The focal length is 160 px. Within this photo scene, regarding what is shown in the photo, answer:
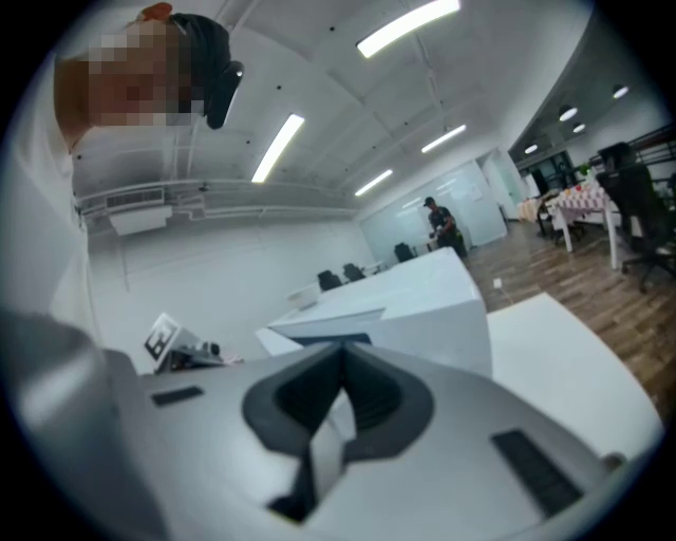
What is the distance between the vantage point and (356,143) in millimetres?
3511

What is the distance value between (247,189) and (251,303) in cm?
237.4

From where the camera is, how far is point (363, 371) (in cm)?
7.7

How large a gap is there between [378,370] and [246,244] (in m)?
3.637

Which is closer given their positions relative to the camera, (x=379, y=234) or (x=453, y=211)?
(x=453, y=211)

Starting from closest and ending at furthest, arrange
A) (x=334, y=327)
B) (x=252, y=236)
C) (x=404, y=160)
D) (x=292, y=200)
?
(x=334, y=327) < (x=252, y=236) < (x=292, y=200) < (x=404, y=160)

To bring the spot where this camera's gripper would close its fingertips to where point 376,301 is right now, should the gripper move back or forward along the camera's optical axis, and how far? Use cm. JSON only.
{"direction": "forward", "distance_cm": 12.4}

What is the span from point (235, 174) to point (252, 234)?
137.1 cm

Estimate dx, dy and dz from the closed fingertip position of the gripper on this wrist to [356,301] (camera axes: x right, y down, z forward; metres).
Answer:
(0.034, 0.012, 0.172)

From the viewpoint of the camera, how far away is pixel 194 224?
2.401m

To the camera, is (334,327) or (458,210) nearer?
(334,327)

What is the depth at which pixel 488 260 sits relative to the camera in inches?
99.96

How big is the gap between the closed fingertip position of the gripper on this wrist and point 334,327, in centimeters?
14.7

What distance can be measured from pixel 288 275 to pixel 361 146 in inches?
152.76

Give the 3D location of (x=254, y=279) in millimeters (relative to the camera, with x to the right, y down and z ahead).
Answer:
(-1739, 278, 2926)

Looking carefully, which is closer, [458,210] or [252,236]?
[252,236]

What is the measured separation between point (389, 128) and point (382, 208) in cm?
257.8

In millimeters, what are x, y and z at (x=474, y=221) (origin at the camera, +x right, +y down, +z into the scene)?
(3769, -1249, 3628)

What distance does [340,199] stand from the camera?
5396 mm

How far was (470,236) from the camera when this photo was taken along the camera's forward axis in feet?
12.401

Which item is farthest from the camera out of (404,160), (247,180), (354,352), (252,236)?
(404,160)

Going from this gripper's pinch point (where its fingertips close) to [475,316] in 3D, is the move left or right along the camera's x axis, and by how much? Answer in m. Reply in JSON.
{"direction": "right", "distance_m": 0.119}

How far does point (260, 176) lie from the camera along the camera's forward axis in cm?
213.0

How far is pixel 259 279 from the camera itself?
2.994m

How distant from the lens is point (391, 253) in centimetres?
539.7

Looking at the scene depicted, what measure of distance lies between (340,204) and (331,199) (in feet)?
1.328

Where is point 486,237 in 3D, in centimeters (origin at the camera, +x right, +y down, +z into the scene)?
(407.5, -79.6, 351.3)
